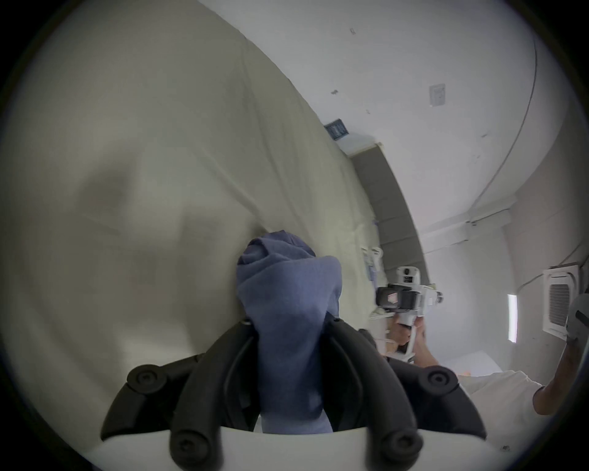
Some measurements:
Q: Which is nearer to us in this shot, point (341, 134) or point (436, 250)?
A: Point (341, 134), by the look of it.
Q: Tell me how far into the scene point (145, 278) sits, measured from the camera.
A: 93 millimeters.
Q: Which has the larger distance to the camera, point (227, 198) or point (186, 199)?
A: Point (227, 198) is more distant.
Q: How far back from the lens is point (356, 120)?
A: Its depth is about 1054 millimeters.
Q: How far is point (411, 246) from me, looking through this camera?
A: I'd say 1004 millimeters.
